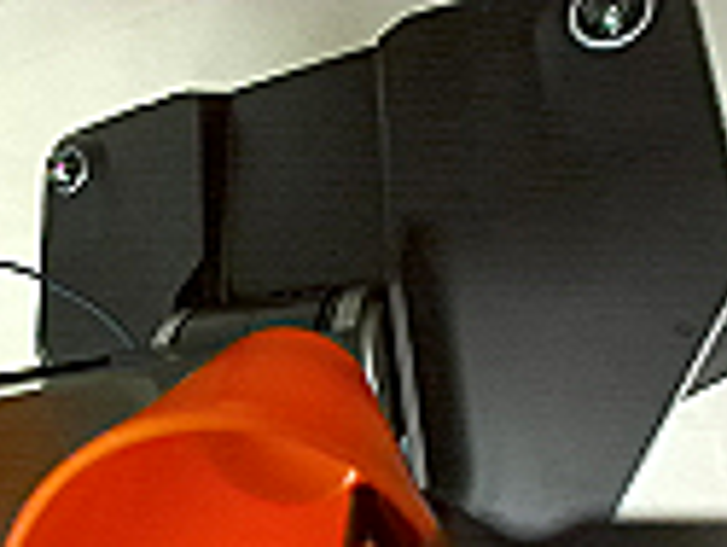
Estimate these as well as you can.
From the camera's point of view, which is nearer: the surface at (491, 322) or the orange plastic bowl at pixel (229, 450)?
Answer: The orange plastic bowl at pixel (229, 450)
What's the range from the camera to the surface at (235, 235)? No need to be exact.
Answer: 52 centimeters
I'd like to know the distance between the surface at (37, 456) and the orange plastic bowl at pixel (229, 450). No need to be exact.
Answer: 5 centimeters
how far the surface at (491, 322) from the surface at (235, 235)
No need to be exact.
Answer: 27 centimeters
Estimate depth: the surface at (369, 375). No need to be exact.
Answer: 33 centimeters
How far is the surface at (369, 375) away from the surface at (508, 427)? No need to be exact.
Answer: 12 centimeters
